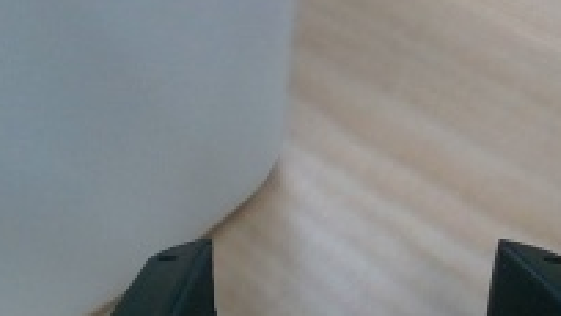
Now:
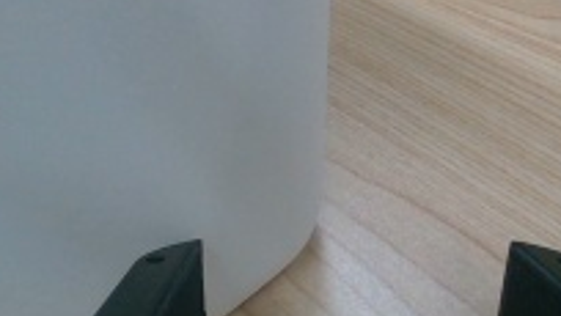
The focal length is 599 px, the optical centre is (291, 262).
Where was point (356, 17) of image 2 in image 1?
out of view
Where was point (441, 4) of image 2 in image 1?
out of view
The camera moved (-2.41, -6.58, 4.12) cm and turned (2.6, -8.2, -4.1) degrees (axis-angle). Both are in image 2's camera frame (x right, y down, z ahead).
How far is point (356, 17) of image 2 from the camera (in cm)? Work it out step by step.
Match in image 1: out of view, so can't triangulate
Depth ~ 19.9 cm
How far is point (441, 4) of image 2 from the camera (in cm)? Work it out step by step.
Match in image 1: out of view, so can't triangulate
Depth ~ 20.0 cm
